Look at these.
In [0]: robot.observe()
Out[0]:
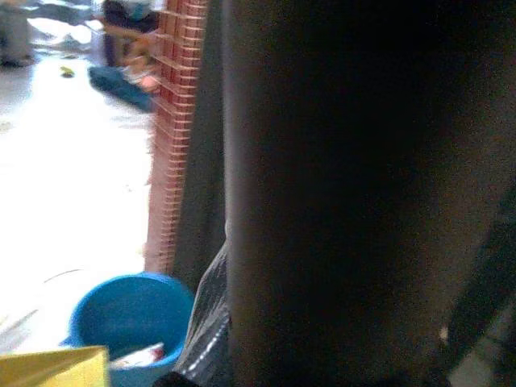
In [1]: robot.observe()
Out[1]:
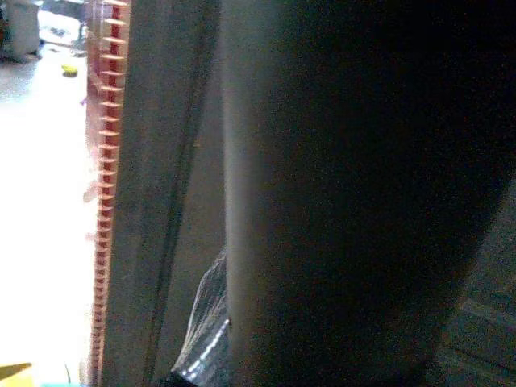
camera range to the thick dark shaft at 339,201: 66 mm
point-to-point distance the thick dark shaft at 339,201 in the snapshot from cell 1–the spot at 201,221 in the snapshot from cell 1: 423 mm
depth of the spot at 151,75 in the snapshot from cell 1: 369 mm
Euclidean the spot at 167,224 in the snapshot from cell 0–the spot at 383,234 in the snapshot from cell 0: 794 mm
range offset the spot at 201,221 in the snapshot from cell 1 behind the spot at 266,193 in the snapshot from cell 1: 407 mm
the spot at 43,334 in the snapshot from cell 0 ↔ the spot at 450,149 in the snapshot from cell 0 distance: 1084 mm
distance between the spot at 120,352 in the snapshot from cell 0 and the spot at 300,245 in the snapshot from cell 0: 917 mm
